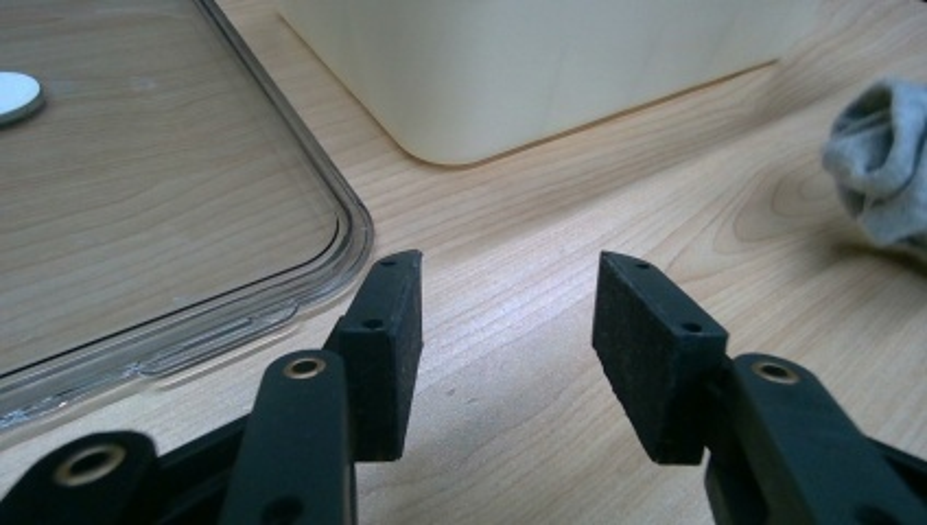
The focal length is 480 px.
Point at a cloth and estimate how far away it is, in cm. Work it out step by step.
Position in the image: (877, 145)
Edge pixels: (874, 84), (874, 243)
Size in the image = 243 - 84 = 159 px
Real size: about 5.4 cm
Distance from the camera = focal length * real size / size in the image = 480 * 5.4 / 159 = 16.3 cm
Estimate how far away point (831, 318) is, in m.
0.17
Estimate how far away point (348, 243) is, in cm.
15.8
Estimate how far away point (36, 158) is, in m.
0.17
